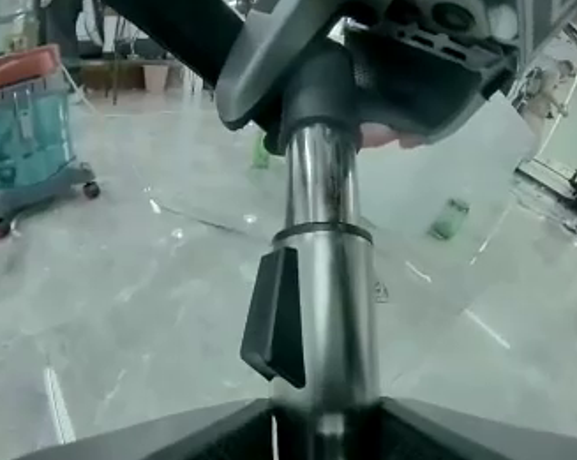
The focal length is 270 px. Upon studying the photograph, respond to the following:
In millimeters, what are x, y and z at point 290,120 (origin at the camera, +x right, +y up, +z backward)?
(0, 49, -118)

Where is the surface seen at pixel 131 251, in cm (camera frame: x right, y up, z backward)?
(-35.7, -4.0, -57.5)

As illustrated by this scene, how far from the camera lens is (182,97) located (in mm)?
2299

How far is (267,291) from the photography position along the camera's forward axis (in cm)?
9.8

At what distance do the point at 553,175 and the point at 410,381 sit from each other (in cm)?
561.2

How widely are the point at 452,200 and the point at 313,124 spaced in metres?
0.97

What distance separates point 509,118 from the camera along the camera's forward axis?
75.3 centimetres

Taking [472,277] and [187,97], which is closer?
[472,277]

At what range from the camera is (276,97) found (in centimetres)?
13.0

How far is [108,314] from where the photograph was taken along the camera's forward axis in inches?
16.91

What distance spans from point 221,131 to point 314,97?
152.4cm

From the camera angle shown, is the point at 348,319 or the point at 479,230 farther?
the point at 479,230

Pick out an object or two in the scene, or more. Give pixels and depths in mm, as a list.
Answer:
- wand (327,300): 94 mm

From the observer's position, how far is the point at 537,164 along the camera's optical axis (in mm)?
3578

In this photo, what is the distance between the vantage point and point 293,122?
0.383 ft

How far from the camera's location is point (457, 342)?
494 millimetres

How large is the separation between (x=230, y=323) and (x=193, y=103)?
2186 mm

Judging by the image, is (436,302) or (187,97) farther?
(187,97)
